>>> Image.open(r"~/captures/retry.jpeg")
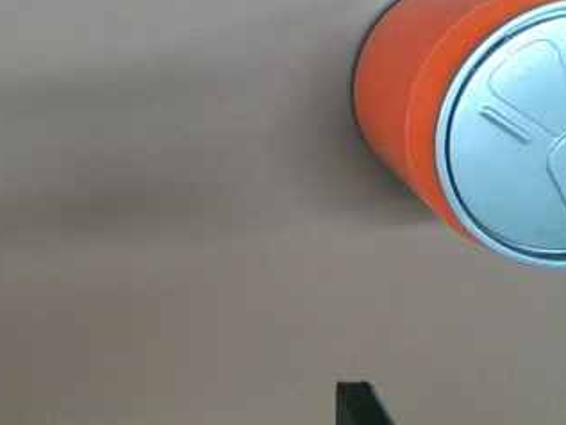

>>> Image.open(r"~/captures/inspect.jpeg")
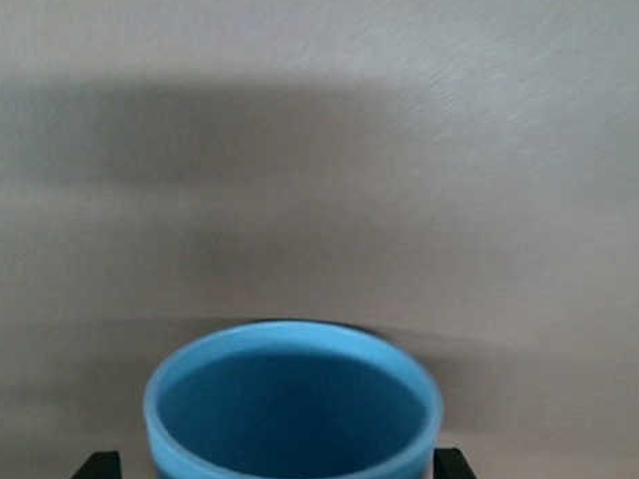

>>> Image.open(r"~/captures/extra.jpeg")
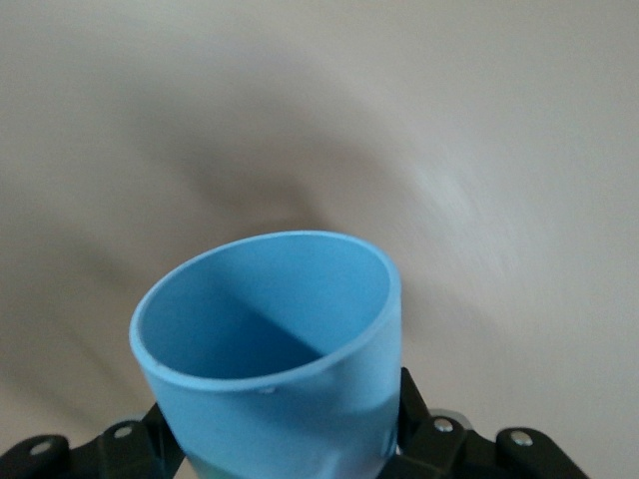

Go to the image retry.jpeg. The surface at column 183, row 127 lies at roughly 24 in from the camera.
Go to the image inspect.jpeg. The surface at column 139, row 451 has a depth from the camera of 7 in.
